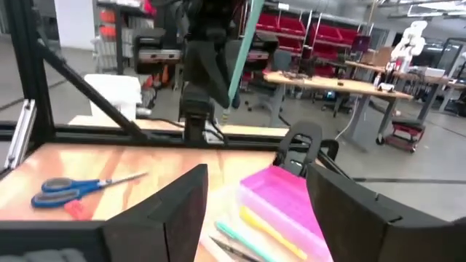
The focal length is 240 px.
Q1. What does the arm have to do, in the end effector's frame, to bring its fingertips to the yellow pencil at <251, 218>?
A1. right by 2.0 centimetres, then down by 23.4 centimetres, then forward by 23.9 centimetres

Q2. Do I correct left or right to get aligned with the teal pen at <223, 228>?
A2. left

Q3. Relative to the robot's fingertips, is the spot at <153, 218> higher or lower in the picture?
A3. lower

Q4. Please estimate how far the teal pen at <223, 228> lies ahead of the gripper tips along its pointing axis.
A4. roughly 21.5 centimetres

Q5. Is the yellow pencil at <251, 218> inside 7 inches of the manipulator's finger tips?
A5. no

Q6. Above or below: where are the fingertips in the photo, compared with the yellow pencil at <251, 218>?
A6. above

